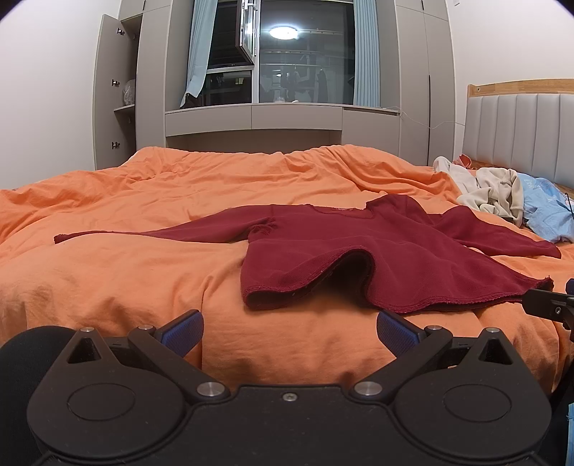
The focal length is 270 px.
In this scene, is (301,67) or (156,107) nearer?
(156,107)

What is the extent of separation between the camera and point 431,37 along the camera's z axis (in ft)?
4.905

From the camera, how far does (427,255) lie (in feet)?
0.968

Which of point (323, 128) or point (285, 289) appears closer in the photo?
point (285, 289)

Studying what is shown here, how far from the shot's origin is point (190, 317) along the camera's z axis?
12.7 cm

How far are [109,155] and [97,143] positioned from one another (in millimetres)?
184

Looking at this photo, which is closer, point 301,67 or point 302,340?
point 302,340

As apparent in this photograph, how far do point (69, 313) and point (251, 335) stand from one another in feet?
0.525

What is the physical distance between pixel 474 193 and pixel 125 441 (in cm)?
97.6

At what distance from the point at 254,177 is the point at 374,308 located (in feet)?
2.961

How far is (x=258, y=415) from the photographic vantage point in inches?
1.98

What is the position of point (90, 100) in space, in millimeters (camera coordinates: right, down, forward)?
(-1522, -1114, 1374)

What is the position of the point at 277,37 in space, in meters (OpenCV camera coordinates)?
(-0.141, -2.255, 2.225)

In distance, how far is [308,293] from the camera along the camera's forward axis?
202 millimetres

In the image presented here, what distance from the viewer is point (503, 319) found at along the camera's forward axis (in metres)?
0.173

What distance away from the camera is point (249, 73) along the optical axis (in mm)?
2226

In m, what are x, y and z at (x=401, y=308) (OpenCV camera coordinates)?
(0.089, 0.050, 0.200)

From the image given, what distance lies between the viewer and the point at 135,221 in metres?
0.570

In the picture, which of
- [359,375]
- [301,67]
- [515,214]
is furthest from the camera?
[301,67]

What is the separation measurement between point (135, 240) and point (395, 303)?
0.964 ft

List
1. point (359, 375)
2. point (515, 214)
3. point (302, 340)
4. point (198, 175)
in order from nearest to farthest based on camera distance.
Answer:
point (359, 375)
point (302, 340)
point (515, 214)
point (198, 175)

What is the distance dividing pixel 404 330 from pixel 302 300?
0.109 metres

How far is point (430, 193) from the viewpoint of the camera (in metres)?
0.886
